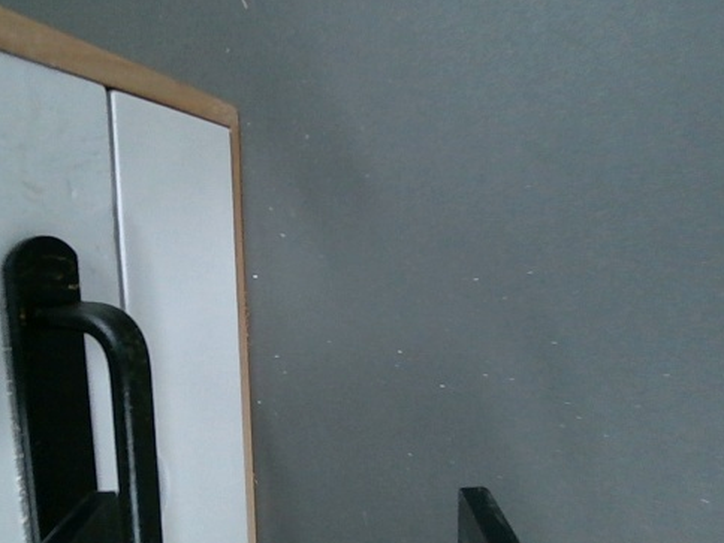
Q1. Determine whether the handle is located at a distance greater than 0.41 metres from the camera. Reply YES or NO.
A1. NO

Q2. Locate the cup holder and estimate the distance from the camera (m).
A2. I can't see the cup holder here.

